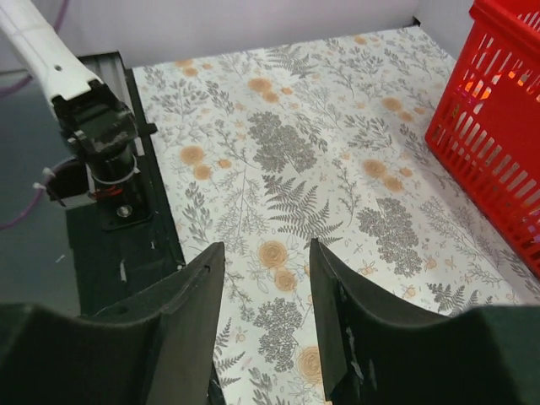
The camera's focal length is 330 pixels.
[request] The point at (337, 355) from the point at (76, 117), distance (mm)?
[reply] about 401 mm
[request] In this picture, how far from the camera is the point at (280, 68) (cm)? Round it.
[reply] about 69 cm
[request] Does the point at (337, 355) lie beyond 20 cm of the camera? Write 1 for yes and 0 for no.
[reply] 0
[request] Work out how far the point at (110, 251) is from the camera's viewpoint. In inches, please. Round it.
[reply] about 17 in
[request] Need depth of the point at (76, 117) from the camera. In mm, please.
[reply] about 378 mm
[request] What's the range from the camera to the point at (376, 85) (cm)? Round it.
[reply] about 68 cm
